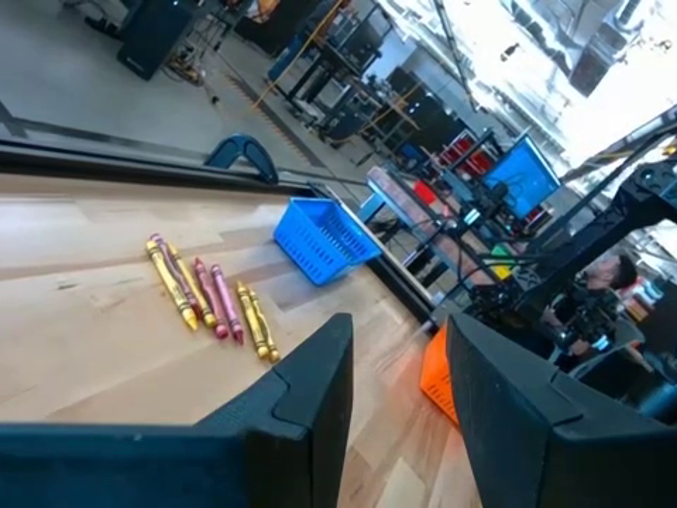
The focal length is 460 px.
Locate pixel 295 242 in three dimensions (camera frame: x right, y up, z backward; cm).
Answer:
(-5.2, 1.5, -56.4)

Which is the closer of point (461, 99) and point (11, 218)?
point (11, 218)

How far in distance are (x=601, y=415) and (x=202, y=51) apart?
4873mm

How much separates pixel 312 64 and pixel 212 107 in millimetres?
1368

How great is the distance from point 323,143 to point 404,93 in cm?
96.6

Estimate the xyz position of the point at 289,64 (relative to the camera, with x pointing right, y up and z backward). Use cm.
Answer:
(-48.5, 191.3, -464.5)

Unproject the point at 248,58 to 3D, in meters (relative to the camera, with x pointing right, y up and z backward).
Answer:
(-0.963, 2.116, -5.009)

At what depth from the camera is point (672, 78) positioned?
10.820 feet

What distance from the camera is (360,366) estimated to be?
1.646 ft

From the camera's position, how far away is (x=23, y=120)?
188.7 cm

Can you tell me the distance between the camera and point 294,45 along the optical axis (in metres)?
4.611

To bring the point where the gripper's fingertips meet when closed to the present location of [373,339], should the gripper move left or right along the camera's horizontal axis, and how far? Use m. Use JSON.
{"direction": "right", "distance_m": 0.028}

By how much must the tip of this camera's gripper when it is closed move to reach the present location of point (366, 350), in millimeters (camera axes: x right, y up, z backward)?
(17, -94, -431)

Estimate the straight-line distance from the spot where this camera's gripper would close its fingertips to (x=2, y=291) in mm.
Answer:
266

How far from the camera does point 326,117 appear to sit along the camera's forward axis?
471.6 cm

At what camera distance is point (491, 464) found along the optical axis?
0.078 metres

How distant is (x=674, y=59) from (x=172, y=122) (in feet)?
11.693

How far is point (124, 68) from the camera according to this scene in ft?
10.058

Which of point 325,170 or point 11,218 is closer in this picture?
point 11,218

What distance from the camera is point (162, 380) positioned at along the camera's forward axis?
0.303 meters

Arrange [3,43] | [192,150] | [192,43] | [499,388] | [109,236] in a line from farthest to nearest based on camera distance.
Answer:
[192,43], [192,150], [3,43], [109,236], [499,388]

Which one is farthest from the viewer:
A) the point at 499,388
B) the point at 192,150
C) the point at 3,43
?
the point at 192,150

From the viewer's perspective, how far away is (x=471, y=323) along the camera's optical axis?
0.308 feet

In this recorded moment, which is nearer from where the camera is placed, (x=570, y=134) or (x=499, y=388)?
(x=499, y=388)

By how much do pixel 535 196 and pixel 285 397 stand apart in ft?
8.462

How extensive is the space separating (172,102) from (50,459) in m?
3.557

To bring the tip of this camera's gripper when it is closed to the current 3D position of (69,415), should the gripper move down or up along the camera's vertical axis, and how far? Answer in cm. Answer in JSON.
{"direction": "down", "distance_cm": 6.5}
